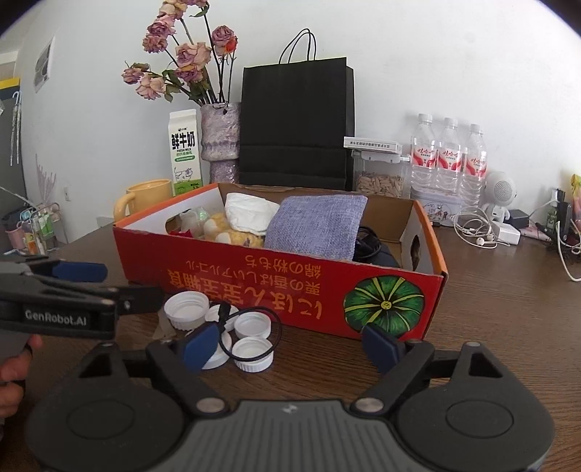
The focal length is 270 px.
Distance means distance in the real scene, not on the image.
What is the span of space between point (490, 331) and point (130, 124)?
3.841 ft

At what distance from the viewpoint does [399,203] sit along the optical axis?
35.4cm

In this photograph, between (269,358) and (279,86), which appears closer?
(269,358)

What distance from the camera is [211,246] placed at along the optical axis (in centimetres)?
20.9

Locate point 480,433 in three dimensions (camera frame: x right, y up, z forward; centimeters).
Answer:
(4.0, -3.6, 3.7)

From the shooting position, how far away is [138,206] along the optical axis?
0.435 m

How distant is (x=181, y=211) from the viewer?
360mm

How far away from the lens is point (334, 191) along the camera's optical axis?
37.9 cm

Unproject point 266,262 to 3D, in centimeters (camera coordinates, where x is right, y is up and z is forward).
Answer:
(-1.8, 0.0, 19.8)

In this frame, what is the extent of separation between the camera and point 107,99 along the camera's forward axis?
2.598 ft

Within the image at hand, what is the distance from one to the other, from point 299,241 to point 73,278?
21.5 centimetres

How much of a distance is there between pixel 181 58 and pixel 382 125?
1.589 feet

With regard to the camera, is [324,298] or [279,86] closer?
[324,298]

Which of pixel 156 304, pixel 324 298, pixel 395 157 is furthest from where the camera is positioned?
pixel 395 157

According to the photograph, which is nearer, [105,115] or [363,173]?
[363,173]

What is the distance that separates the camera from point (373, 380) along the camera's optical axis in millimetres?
171

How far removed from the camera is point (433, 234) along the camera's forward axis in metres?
0.226

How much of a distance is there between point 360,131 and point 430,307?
0.533m

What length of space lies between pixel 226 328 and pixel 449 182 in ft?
1.792

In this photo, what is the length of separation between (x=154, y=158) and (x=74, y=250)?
1.896ft

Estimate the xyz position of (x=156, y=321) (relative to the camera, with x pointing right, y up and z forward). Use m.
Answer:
(-0.124, -0.054, 0.223)

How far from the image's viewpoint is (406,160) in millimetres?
460

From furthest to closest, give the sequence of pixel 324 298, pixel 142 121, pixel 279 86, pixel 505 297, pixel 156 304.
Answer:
pixel 142 121, pixel 279 86, pixel 505 297, pixel 324 298, pixel 156 304
